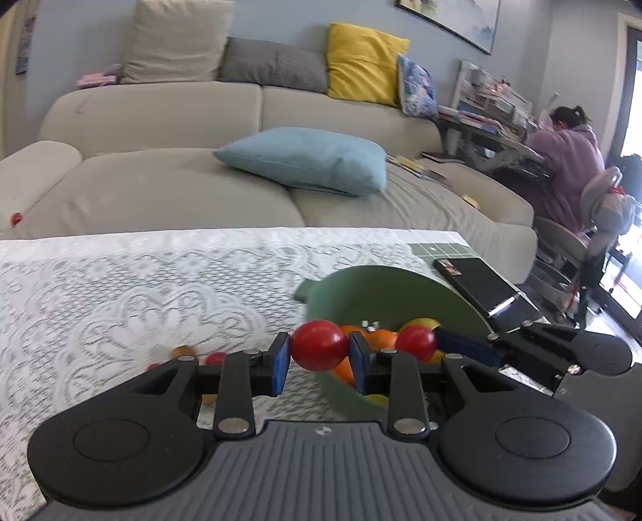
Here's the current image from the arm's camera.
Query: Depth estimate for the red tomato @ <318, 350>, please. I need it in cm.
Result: About 14.1 centimeters
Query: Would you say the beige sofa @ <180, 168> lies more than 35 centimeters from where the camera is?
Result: Yes
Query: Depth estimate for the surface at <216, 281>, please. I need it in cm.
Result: About 39.4 centimeters
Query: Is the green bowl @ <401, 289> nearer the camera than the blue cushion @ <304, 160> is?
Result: Yes
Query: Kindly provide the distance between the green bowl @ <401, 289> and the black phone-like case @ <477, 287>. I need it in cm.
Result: About 23.1 centimeters
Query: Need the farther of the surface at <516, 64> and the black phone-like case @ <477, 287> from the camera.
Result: The surface at <516, 64>
